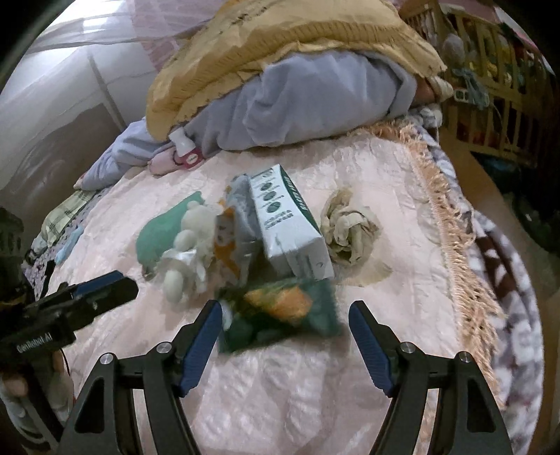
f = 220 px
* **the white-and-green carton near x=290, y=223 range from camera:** 139 millimetres
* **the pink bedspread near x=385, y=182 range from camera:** 196 millimetres
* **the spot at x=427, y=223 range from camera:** 151 millimetres
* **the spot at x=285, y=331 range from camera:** 134 millimetres
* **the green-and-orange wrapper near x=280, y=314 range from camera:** 121 millimetres
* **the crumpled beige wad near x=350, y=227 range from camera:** 129 millimetres
